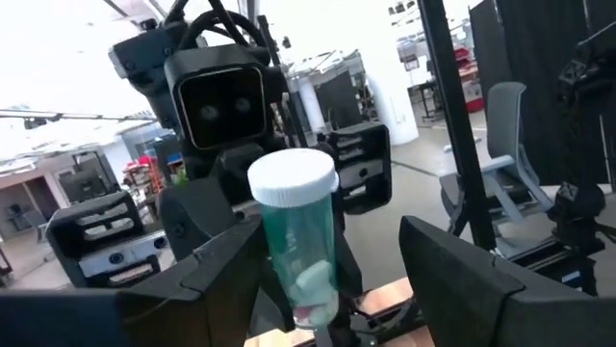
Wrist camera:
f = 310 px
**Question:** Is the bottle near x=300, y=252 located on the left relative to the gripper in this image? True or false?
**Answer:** True.

